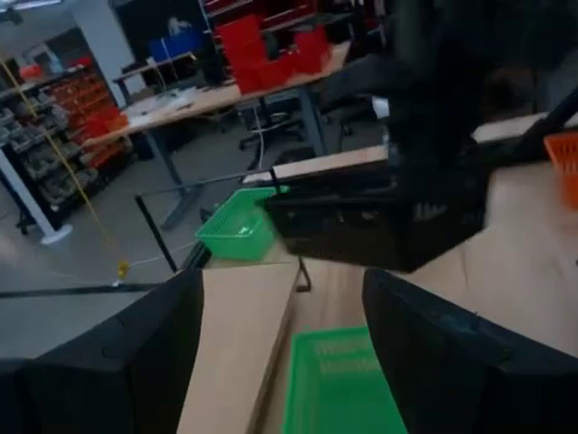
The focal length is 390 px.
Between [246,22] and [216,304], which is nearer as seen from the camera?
[216,304]

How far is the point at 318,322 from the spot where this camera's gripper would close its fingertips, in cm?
37.5

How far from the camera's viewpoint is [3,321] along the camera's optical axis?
7.850ft

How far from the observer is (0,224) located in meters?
4.09

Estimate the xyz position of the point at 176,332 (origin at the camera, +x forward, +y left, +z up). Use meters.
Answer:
(0.077, 0.023, -0.023)

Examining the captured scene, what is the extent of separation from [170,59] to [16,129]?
1.70 meters

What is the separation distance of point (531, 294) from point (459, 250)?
10.3 centimetres

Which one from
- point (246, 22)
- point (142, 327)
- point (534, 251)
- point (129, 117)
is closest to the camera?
point (142, 327)

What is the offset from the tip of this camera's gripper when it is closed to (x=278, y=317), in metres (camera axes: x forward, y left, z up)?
(0.315, 0.013, -0.090)

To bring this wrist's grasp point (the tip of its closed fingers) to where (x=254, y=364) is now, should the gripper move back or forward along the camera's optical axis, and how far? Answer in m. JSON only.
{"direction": "forward", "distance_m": 0.270}

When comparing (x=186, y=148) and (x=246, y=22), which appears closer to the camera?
(x=246, y=22)

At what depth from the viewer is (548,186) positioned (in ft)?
1.87

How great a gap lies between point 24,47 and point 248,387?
515.9 centimetres

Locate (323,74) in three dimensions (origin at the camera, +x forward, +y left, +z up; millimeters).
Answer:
(2086, -176, 754)

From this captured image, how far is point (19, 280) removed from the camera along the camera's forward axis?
2852 mm

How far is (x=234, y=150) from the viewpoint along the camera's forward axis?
12.473 feet

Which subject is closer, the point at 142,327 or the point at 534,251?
the point at 142,327

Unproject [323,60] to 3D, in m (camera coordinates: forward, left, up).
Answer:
(2.186, -0.185, 0.863)

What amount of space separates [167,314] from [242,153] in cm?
363.6

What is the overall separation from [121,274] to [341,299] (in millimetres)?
2274

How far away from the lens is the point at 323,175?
0.80 meters

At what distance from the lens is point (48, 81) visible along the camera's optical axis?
379.6 cm

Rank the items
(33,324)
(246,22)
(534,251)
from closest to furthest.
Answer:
1. (534,251)
2. (246,22)
3. (33,324)

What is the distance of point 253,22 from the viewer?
6.751ft

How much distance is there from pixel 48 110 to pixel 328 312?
14.241 ft

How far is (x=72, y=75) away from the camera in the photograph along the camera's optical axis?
4.11 metres

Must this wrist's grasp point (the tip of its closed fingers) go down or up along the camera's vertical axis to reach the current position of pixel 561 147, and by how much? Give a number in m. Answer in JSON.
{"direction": "up", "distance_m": 0.117}
